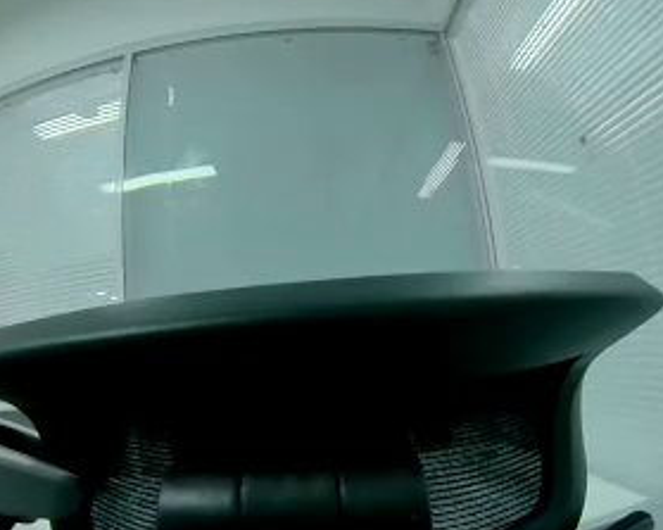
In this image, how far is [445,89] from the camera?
1416 millimetres

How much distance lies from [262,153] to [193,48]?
0.593m

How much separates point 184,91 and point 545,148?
1.225 metres

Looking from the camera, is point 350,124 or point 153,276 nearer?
point 153,276

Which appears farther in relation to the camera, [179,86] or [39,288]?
[179,86]

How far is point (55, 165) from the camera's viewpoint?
119.0cm

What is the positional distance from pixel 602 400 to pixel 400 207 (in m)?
0.839

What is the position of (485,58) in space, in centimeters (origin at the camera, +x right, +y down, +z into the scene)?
(53.5, -74.0, 120.4)

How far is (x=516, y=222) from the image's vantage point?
1.110 m

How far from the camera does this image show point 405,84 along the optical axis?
4.590 ft

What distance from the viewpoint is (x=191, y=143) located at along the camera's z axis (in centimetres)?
124.7

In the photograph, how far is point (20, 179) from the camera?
3.833ft

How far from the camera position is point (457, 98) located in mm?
1407

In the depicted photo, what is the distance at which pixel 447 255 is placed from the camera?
123.2cm

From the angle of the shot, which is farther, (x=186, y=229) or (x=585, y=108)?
(x=186, y=229)

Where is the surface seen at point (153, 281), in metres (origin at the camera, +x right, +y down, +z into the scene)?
(-0.582, 0.035, 1.108)

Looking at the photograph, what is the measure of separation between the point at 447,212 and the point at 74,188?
1.341 m

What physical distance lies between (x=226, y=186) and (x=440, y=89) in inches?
35.88

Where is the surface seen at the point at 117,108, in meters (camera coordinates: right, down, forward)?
(-0.796, -0.645, 1.264)

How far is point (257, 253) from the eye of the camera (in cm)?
116.5

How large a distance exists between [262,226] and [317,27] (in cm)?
90.6
